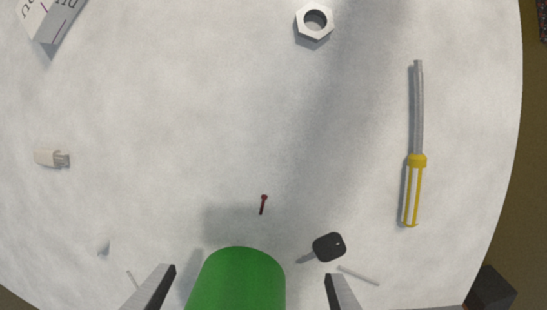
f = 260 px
**How far does the plug near (49, 157) lie from the point of view of this shot? Tell me briefly.**
Maybe 0.194 m.

**How far does the key near (326, 248) lie from the point of view of this shot? Tell me briefly.**
0.214 m, roughly.

**From where this photo was taken, how far away is the surface at (504, 309)? Tell me briefly.**
Somewhere near 0.852 m.

